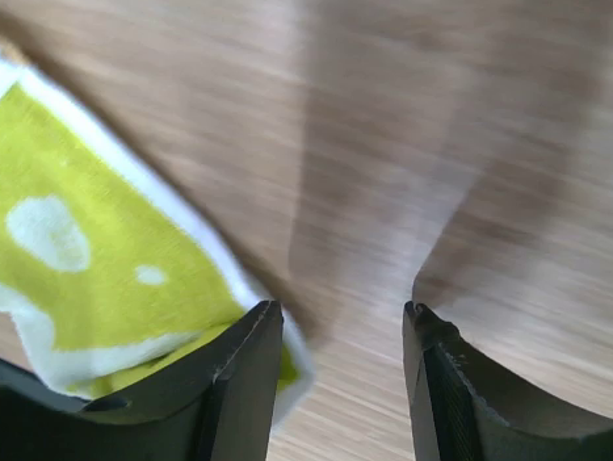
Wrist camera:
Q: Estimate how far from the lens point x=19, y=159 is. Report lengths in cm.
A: 16.4
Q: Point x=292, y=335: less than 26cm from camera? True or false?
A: true
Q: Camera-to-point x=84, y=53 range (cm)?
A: 13.9
